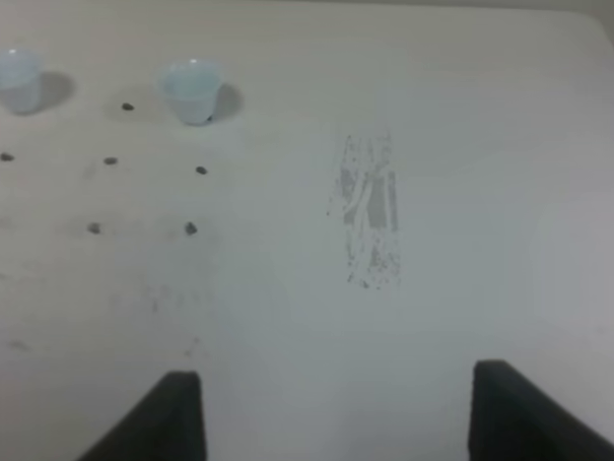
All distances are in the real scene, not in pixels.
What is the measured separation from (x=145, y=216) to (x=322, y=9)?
13.52 inches

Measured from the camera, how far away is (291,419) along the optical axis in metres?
0.378

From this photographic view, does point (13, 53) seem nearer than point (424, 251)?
No

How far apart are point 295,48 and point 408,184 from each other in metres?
0.218

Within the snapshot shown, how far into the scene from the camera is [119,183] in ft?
1.659

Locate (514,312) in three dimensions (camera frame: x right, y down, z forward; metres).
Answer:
(0.146, 0.058, 0.433)

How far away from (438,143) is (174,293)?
26.9 centimetres

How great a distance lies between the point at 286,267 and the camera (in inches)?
17.85

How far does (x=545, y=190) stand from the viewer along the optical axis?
51.2 centimetres

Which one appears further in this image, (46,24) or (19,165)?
(46,24)

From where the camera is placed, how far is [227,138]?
1.787 ft

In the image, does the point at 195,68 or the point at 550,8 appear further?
the point at 550,8

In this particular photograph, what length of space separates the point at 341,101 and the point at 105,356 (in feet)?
1.049

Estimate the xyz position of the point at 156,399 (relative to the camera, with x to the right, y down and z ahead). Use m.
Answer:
(-0.025, 0.028, 0.103)

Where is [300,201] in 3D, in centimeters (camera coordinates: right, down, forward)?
(-0.5, -2.4, 49.8)

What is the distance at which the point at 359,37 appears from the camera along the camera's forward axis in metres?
0.655

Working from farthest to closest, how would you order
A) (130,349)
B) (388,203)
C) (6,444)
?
(388,203), (130,349), (6,444)

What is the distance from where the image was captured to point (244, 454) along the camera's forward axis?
36.3cm

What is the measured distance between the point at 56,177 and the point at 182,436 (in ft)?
1.484

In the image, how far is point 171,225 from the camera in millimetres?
477

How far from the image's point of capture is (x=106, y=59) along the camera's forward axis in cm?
61.6

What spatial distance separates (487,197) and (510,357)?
0.486 feet

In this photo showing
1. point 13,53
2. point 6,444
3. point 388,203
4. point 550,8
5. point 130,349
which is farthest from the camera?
point 550,8
